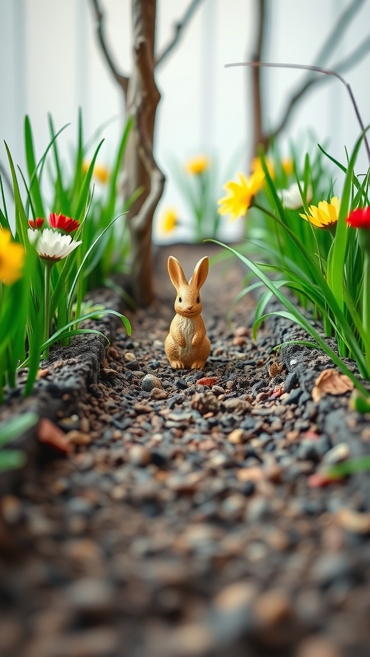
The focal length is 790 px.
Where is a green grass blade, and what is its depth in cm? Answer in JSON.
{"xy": [295, 316], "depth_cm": 34.3}
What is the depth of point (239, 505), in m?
0.26
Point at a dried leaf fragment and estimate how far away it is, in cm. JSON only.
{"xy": [331, 384], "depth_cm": 30.6}
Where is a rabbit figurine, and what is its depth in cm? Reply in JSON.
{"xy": [187, 319], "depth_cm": 37.0}
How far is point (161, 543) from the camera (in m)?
0.24
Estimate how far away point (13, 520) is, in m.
0.24
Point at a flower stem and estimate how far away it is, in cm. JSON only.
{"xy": [46, 305], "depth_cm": 33.9}
